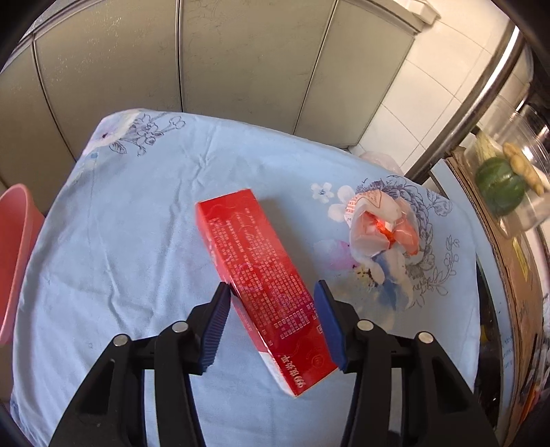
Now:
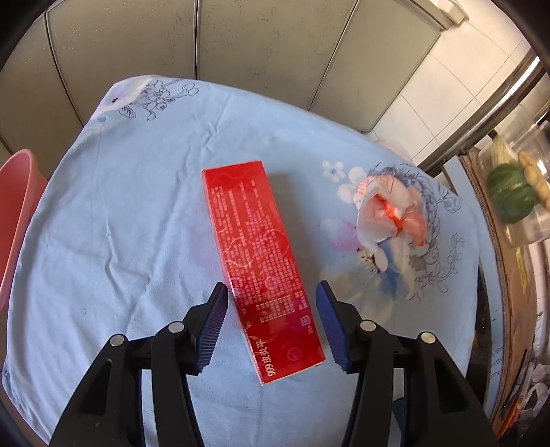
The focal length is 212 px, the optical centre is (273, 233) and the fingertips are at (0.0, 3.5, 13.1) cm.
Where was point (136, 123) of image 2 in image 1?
[127, 159]
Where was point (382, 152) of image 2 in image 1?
[368, 167]
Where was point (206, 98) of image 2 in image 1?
[193, 130]
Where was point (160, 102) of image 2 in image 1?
[149, 137]
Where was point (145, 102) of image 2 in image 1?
[135, 138]
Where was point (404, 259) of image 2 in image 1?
[400, 269]
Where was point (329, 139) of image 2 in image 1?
[315, 161]
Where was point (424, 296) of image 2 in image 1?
[424, 303]
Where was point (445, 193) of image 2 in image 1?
[434, 198]
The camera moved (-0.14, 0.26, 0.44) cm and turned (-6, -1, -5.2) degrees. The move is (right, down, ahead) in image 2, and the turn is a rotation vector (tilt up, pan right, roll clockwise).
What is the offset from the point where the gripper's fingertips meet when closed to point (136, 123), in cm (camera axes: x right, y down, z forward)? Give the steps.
Same point in image 1: (127, 159)
Lens distortion: too large to triangulate
Depth by eye ≈ 15.2 cm
Right of the camera ≈ -13.2 cm
Down from the camera ≈ -10.6 cm
From the fingertips = (right, down, depth) - fingertips = (-13.2, -10.6, 15.2) - (0.0, 3.5, 13.1) = (-13.2, -14.1, 2.1) cm
Between the fingers? no
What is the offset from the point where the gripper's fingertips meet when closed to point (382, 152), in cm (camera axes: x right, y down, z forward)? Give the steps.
Same point in image 1: (368, 167)
Lens distortion: too large to triangulate
Depth by eye ≈ 18.3 cm
Right of the camera ≈ 11.0 cm
Down from the camera ≈ -8.2 cm
From the fingertips = (right, down, depth) - fingertips = (11.0, -8.2, 18.3) - (0.0, 3.5, 13.1) = (11.0, -11.7, 5.2) cm
Between the fingers? no
